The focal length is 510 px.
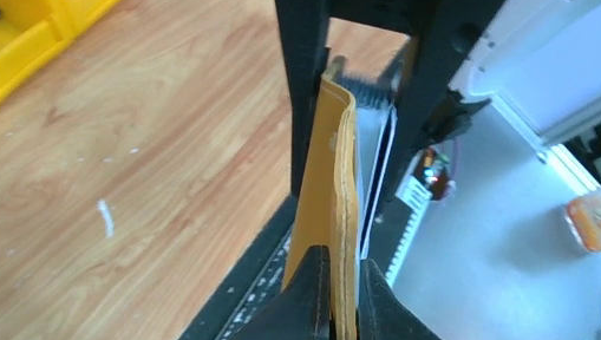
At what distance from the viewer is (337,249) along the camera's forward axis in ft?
0.36

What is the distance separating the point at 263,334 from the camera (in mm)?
86

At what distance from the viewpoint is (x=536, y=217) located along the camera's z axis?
30.81 inches

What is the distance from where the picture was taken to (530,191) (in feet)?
2.65

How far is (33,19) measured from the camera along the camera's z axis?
460mm

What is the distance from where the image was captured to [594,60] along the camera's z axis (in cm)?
77.6

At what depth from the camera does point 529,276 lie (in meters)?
0.70

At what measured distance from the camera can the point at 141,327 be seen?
1.363 ft

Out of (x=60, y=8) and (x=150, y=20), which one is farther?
(x=150, y=20)

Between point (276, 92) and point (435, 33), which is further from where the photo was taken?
point (276, 92)

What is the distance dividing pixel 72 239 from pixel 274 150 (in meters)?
0.23

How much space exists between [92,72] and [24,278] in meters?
0.20

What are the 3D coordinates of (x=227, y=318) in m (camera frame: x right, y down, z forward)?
(-0.064, 0.132, 0.456)

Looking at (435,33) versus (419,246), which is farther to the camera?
(419,246)

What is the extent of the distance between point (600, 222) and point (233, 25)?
63.1cm

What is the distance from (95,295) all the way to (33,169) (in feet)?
0.38

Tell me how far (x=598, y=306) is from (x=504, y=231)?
0.23 meters

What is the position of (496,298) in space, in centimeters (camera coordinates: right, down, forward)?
(26.1, 17.0, 64.7)

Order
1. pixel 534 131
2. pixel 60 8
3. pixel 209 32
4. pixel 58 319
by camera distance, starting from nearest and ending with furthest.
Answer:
pixel 58 319 → pixel 60 8 → pixel 209 32 → pixel 534 131

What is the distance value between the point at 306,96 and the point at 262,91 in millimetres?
434

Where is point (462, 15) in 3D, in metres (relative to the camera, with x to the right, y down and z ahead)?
(0.047, -0.044, 0.145)

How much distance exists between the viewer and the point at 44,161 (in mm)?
439

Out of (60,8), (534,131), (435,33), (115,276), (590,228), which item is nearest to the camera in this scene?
(435,33)
